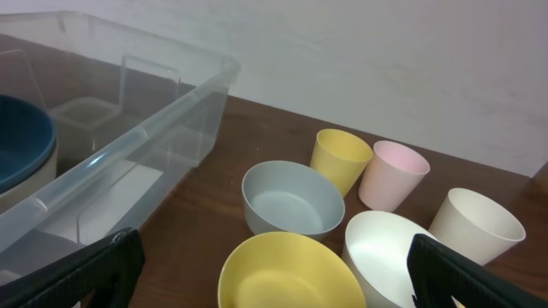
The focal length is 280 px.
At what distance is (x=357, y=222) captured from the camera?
1.002 feet

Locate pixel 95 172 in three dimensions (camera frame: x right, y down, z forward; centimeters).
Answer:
(-9.9, 1.1, 15.5)

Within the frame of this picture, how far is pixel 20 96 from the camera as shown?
1.179ft

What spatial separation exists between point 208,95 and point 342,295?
0.751ft

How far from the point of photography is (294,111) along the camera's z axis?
618 millimetres

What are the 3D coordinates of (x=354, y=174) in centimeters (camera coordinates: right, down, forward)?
(10.5, 2.7, 35.2)

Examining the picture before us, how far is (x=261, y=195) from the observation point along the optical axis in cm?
35.7

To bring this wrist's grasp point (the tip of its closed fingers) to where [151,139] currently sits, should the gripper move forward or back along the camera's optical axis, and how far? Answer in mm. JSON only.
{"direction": "forward", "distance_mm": 106}

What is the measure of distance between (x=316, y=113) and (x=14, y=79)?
50.0cm

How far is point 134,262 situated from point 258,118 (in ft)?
1.555

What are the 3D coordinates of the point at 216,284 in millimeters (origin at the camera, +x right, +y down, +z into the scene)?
(-50, 120, 252)

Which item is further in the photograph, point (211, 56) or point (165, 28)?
point (165, 28)

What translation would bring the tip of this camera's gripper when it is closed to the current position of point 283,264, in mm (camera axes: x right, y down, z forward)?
(12, 73, 173)

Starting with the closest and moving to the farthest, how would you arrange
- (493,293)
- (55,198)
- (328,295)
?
(493,293)
(55,198)
(328,295)

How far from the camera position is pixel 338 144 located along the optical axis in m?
0.394

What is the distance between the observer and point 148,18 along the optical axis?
553mm

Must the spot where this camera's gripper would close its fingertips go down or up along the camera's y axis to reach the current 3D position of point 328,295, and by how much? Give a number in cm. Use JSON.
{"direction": "down", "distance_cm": 9.4}

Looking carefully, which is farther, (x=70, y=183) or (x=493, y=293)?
(x=70, y=183)

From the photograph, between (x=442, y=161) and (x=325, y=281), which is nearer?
(x=325, y=281)

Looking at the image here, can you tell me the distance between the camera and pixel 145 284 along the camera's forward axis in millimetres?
237

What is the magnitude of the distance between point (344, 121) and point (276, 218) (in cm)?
35.2

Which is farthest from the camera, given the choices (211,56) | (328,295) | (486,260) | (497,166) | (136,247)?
(497,166)

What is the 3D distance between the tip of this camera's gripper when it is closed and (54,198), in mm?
114

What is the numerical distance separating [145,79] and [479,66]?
1.946ft

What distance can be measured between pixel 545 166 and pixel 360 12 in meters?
0.534

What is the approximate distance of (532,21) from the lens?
1.559 ft

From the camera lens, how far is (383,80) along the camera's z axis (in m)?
0.558
